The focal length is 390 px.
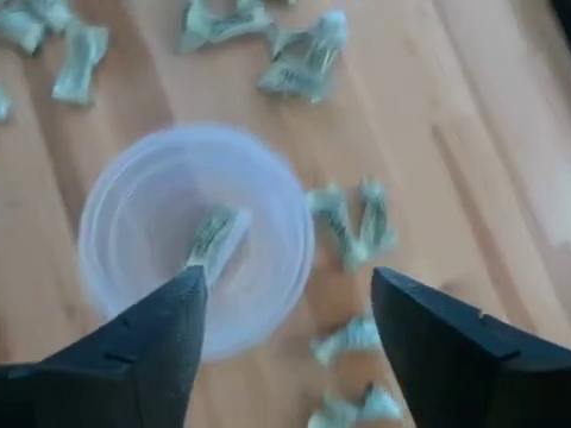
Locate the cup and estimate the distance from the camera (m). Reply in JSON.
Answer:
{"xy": [119, 214], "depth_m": 0.191}

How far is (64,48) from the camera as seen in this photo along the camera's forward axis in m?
0.259

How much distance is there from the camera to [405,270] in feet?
0.920

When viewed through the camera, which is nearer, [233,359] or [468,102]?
[233,359]

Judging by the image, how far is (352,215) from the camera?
278 millimetres

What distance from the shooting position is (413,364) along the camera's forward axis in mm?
86

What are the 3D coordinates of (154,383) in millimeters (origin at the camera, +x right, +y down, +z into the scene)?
(-23, 30, 65)

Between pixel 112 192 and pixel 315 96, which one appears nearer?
pixel 112 192

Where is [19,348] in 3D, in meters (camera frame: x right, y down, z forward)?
(-0.168, 0.085, 0.230)

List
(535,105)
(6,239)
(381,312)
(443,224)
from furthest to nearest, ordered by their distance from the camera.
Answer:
(535,105)
(443,224)
(6,239)
(381,312)

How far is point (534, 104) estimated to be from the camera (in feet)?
1.037

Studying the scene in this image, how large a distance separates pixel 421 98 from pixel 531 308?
175 millimetres

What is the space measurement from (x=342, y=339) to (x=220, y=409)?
9.2 centimetres

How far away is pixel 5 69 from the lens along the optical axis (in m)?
0.250

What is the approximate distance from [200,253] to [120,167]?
86 millimetres

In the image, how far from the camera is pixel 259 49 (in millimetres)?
284

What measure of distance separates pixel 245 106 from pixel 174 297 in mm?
216

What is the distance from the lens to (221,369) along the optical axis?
0.820 ft
